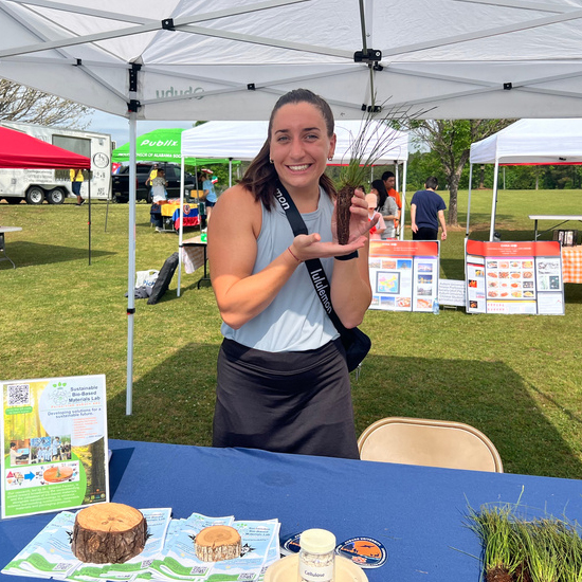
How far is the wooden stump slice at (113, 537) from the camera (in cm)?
117.1
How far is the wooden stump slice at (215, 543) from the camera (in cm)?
117.0
